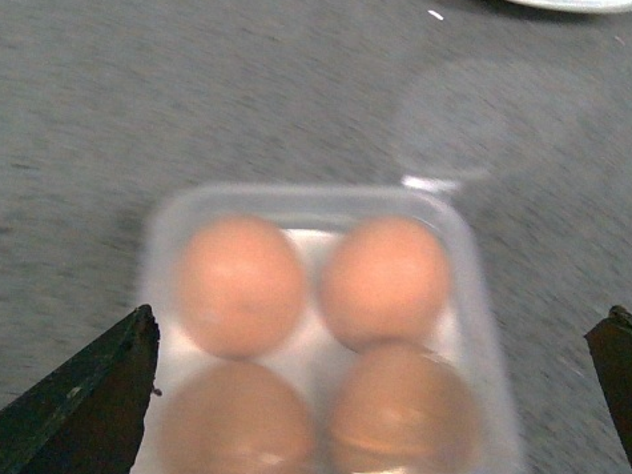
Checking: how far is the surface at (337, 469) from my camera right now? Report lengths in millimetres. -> 155 mm
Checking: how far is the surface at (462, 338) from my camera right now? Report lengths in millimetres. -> 200 mm
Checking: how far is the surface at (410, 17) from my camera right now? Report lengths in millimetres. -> 312 mm
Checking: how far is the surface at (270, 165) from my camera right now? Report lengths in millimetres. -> 238 mm
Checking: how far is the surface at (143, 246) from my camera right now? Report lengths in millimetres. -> 207 mm
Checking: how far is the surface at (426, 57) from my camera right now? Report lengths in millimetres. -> 294 mm
